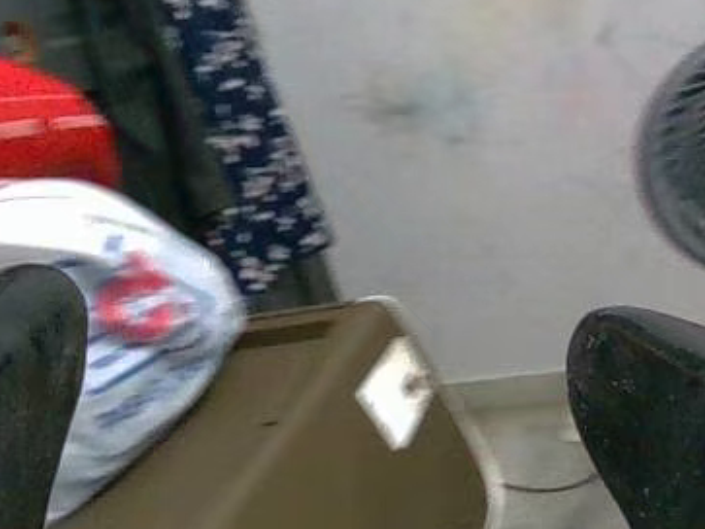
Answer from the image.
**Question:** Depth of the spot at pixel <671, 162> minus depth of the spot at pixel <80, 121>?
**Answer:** about 16.1 centimetres

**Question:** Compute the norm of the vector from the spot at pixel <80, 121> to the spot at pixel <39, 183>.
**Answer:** about 8.1 centimetres

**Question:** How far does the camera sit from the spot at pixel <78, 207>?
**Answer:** about 57.5 centimetres

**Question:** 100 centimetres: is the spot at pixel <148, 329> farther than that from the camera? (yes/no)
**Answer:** no

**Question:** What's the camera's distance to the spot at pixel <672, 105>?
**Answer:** about 82.1 centimetres

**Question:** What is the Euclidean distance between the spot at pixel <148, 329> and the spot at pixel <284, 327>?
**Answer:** about 14.7 centimetres

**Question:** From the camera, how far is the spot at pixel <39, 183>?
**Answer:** about 61.6 centimetres

